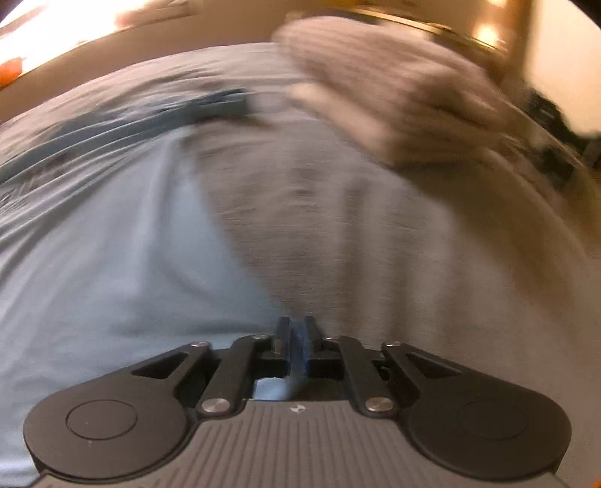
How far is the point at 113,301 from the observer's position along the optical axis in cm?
15.1

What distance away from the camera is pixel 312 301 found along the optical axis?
167 millimetres

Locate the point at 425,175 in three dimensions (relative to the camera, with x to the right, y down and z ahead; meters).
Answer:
(0.131, -0.089, 0.266)

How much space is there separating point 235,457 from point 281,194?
0.662 ft

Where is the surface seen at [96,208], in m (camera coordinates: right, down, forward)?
(-0.181, -0.045, 0.196)

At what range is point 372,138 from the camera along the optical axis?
10.39 inches

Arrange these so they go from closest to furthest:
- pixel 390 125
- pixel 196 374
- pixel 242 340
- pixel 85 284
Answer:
pixel 196 374
pixel 242 340
pixel 85 284
pixel 390 125

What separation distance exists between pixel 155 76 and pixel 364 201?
0.570 m

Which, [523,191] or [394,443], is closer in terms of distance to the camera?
[394,443]

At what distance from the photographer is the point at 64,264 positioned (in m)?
0.161

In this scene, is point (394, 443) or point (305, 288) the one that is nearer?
point (394, 443)

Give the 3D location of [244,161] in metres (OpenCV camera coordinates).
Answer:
(-0.054, -0.092, 0.249)

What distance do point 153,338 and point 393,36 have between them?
1.105ft

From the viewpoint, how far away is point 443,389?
6.2 centimetres

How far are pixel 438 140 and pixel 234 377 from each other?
265 millimetres

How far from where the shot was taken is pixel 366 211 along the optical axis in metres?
0.220

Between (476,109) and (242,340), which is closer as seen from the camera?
(242,340)

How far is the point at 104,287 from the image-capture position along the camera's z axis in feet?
0.513

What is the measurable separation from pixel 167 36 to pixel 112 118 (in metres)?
1.202

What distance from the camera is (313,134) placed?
29.6 cm

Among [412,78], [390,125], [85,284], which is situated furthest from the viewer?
[390,125]

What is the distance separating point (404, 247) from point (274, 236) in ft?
0.317

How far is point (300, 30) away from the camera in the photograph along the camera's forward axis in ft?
0.905
